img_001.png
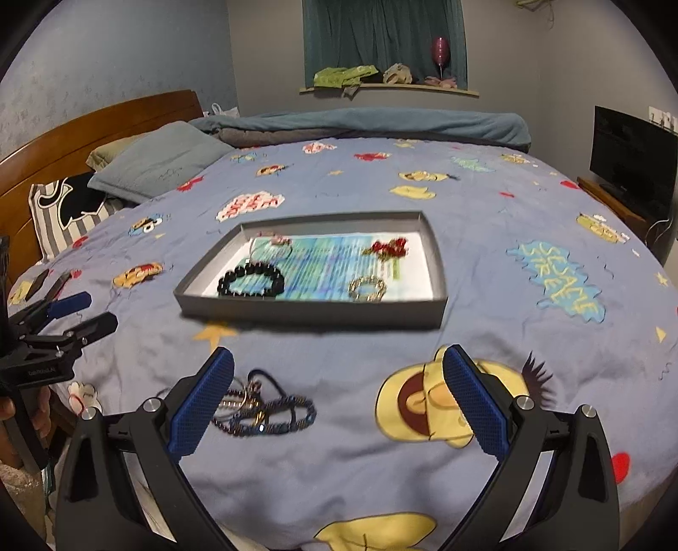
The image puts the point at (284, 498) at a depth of 5.3 in.
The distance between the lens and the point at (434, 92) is 68.3 in.
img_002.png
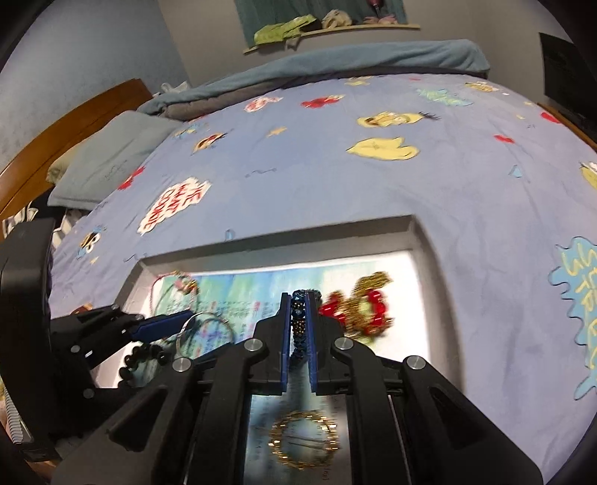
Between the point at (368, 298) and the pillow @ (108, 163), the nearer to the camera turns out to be the point at (368, 298).
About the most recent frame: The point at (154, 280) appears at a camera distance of 9.5 in.
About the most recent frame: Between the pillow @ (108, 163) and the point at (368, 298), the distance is 39.3 in.
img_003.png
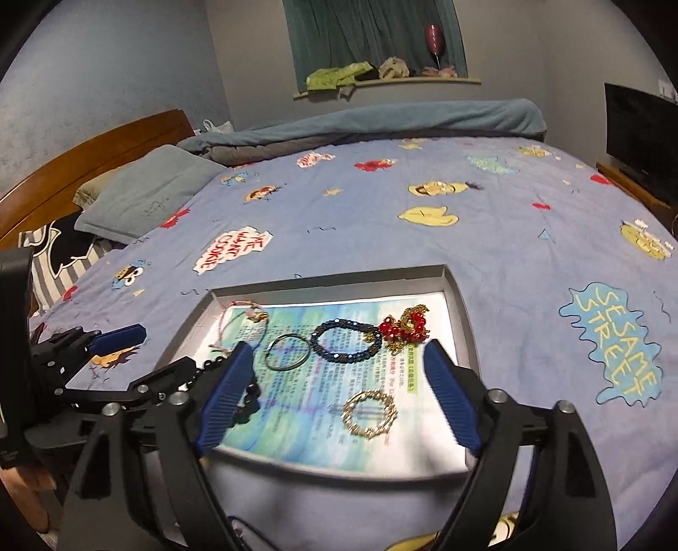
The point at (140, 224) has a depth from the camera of 26.6 in.
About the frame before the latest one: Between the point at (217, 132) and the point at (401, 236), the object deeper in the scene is the point at (217, 132).
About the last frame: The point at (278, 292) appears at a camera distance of 11.7 in.
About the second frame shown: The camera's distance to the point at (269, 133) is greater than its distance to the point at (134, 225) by 3.7 in.
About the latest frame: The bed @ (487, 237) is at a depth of 12.5 in.
